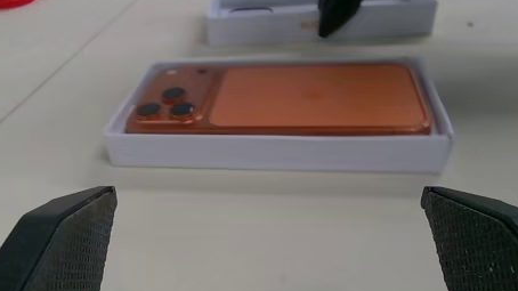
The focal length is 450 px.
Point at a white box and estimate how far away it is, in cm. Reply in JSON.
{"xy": [406, 153], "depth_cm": 21.7}
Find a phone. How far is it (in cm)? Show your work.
Location: (310, 97)
Edge pixels: (138, 99), (425, 99)
Size in the image = 425 - 138 = 287 px
Actual size ~ 15.9 cm
Depth = focal length * actual size / size in the image = 450 * 15.9 / 287 = 24.9 cm
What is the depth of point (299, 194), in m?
0.216
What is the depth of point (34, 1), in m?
0.555
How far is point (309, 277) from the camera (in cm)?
17.3
